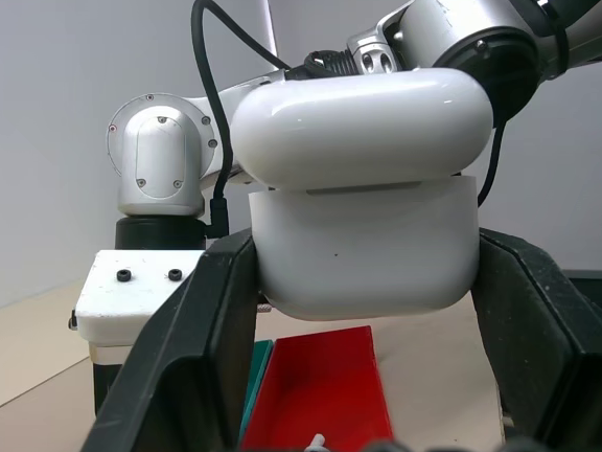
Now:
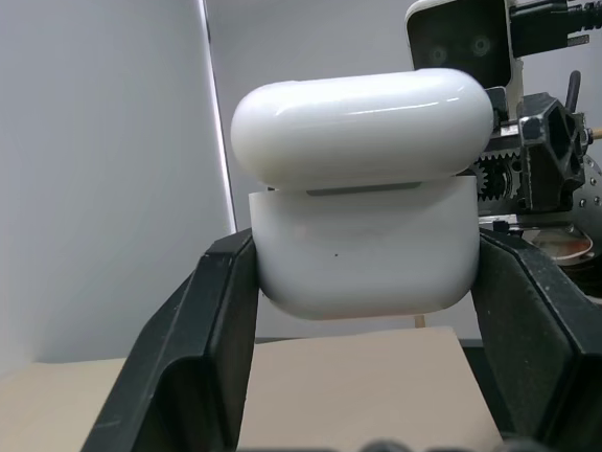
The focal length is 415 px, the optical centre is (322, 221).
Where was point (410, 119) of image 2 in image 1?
moved
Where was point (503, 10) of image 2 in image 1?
moved
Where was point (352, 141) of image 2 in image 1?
moved
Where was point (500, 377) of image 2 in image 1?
on the gripper
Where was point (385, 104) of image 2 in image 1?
moved
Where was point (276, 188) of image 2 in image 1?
on the gripper
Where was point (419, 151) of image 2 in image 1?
moved
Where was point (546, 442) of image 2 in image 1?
on the gripper
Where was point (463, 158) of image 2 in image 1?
on the gripper
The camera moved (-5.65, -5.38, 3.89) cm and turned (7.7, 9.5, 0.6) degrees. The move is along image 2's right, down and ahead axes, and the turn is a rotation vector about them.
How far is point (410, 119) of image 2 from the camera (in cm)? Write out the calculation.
In image 1: it moved, so can't triangulate
Depth by eye ≈ 7.3 cm
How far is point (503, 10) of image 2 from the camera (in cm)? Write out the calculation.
In image 1: it moved, so can't triangulate
Depth by eye ≈ 16.0 cm
